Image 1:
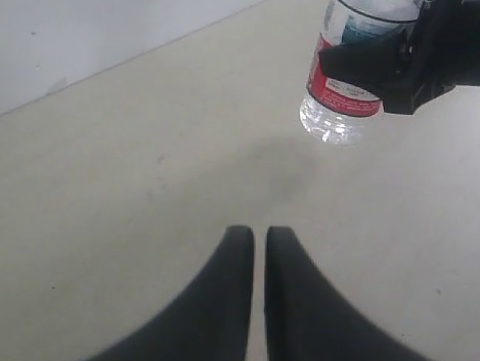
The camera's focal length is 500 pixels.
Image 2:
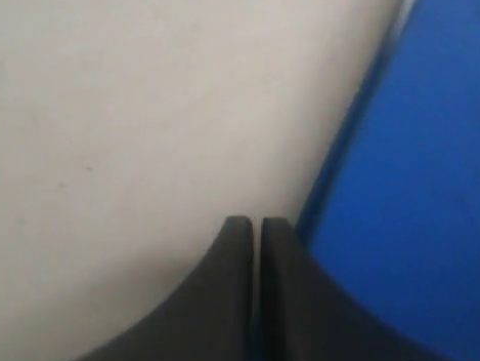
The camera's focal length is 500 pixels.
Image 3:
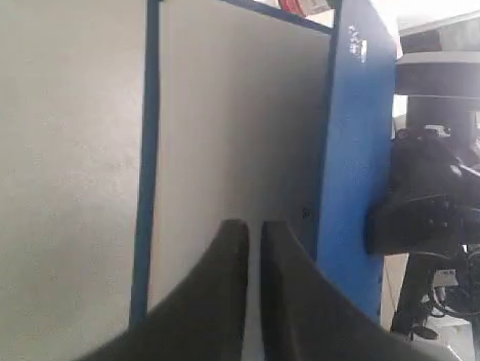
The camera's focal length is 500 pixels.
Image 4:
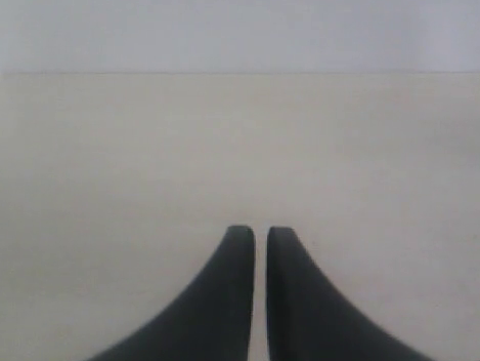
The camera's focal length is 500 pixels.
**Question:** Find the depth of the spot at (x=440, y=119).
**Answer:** 553 mm

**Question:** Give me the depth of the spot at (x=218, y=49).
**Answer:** 661 mm

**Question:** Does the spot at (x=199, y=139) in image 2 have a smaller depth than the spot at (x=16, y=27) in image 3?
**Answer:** yes

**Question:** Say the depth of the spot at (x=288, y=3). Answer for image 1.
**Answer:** 617 mm

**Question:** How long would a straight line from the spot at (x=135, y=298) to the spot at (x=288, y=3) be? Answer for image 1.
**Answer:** 420 mm

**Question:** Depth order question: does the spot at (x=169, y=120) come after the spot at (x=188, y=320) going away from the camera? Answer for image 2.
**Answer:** yes

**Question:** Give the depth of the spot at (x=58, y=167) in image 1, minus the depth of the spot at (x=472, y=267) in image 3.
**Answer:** -753 mm

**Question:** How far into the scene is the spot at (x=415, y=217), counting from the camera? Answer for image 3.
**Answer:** 240 mm

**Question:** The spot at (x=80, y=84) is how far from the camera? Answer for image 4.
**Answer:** 690 mm

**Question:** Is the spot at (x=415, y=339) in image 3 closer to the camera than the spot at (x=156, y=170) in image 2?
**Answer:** no

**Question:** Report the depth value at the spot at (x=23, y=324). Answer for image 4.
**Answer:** 362 mm

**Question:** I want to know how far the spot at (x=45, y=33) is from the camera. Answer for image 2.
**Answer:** 112 mm

